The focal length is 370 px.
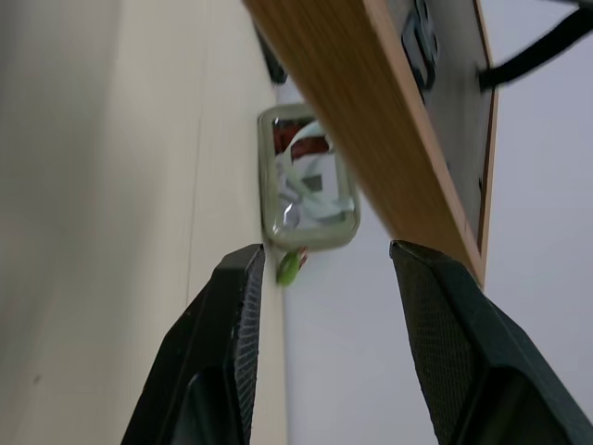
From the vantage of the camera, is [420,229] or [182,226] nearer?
[420,229]

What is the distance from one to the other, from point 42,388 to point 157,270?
103 mm

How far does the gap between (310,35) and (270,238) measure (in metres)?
0.453

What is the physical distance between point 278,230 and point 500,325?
0.469 metres

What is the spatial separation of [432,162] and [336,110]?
0.101 feet

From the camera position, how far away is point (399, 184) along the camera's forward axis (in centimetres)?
11.0

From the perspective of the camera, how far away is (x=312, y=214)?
1.842ft

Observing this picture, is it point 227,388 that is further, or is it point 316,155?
point 316,155

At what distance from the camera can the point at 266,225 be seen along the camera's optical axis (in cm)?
52.7

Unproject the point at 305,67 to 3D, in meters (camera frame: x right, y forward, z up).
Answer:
(0.003, 0.090, 0.038)

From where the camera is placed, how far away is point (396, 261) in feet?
0.349

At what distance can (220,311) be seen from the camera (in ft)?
0.222

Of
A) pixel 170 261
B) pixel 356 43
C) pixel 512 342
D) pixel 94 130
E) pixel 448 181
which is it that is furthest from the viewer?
pixel 170 261

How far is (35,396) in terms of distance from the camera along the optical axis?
144 millimetres

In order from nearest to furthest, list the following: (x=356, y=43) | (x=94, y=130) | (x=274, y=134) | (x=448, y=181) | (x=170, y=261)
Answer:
(x=356, y=43) < (x=448, y=181) < (x=94, y=130) < (x=170, y=261) < (x=274, y=134)

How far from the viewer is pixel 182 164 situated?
0.299 m

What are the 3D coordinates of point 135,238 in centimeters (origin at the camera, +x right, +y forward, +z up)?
(-9.7, 22.2, -1.0)

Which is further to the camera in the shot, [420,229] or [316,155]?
[316,155]

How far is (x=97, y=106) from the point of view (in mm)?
200

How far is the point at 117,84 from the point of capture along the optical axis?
0.220m

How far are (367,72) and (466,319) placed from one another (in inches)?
2.33

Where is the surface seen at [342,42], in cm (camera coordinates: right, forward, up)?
(1.1, 8.3, 4.1)

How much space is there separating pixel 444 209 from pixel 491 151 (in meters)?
0.101
